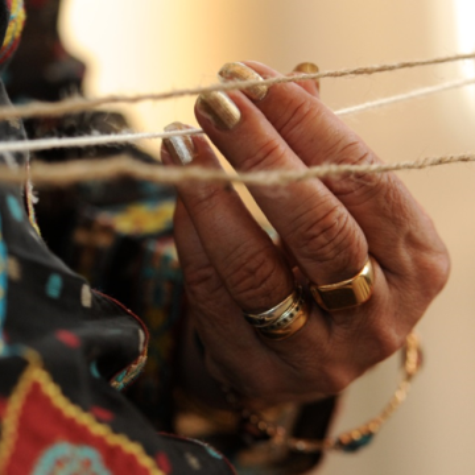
**Question:** Depth reading at the bracelet near (345, 438)? In mm, please.
**Answer:** 368 mm

**Question:** Looking at this photo, is the spot at (122, 261) or the wide gold band ring near (281, 317) farther from where the picture was taken?
**Answer:** the spot at (122, 261)

**Question:** i need the depth for the gold ring near (346, 290)
In mm, please.
**Answer:** 286 mm

**Question:** Does the gap between the lens and the spot at (155, 374) exceed 160 mm? Write 1 for yes and 0 for no.
**Answer:** 1

**Question:** Tell me how far into the scene the spot at (337, 351) sits, measured from the camera. In mm, please.
**Answer:** 307 mm

**Question:** In three-dimensional space, how far apart are the wide gold band ring near (281, 317) and the bracelet near (345, 438)? In mm, please.
**Answer:** 99 mm

